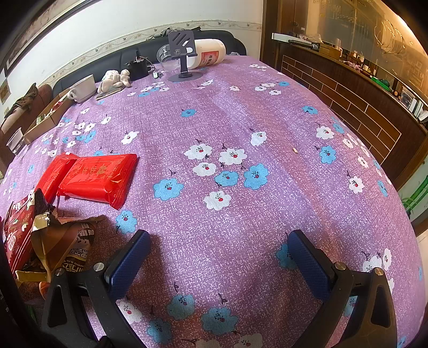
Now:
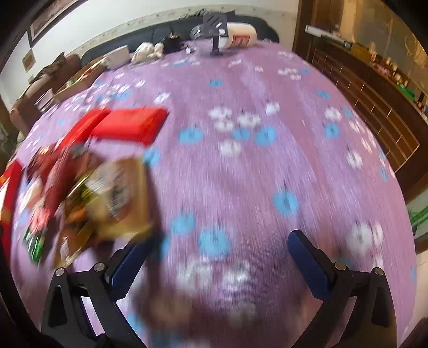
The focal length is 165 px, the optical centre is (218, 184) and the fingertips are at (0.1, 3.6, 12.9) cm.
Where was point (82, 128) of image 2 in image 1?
[49, 181]
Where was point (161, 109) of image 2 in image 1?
[130, 154]
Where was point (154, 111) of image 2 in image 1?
[122, 159]
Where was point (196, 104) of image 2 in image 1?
[169, 143]
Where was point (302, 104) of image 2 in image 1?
[289, 126]
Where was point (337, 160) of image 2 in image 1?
[339, 191]
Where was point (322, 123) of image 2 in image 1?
[315, 147]
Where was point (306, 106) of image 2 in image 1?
[294, 129]
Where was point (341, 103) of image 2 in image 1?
[329, 116]
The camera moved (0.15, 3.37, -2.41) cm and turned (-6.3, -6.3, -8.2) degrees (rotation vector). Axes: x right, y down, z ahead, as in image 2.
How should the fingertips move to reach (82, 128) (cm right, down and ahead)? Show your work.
Match in image 1: (49, 181)
Lens distortion: too large to triangulate
Estimated depth ≈ 17.1 cm
Right of the camera ≈ -20.1 cm
Down from the camera ≈ -8.3 cm
Offset = (right, down, depth) - fingertips = (-20.1, -8.3, 17.1) - (0.1, 3.6, 12.9) = (-20.2, -11.9, 4.2) cm
Between the fingers? no
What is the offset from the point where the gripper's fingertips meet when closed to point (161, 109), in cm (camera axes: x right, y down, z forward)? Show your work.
Match in image 1: (130, 154)
Lens distortion: too large to triangulate
Estimated depth ≈ 17.4 cm
Right of the camera ≈ -6.8 cm
Down from the camera ≈ -9.0 cm
Offset = (right, down, depth) - fingertips = (-6.8, -9.0, 17.4) - (0.1, 3.6, 12.9) = (-6.9, -12.6, 4.5) cm
Between the fingers? no
